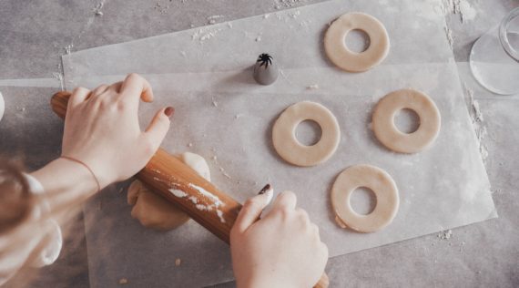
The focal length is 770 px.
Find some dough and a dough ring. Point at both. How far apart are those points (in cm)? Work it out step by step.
Dough: pixel (157, 203), depth: about 94.6 cm
Dough ring: pixel (380, 192), depth: about 99.2 cm
Offset in the image plane: about 28.2 cm
Depth offset = 99.2 - 94.6 = 4.6 cm
Total distance = sqrt(offset in the image plane^2 + depth offset^2) = sqrt(28.2^2 + 4.6^2) = 28.6 cm
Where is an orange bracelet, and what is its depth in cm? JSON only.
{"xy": [85, 166], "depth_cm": 87.9}
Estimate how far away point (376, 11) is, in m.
1.047
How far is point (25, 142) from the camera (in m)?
1.009
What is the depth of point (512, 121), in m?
1.034
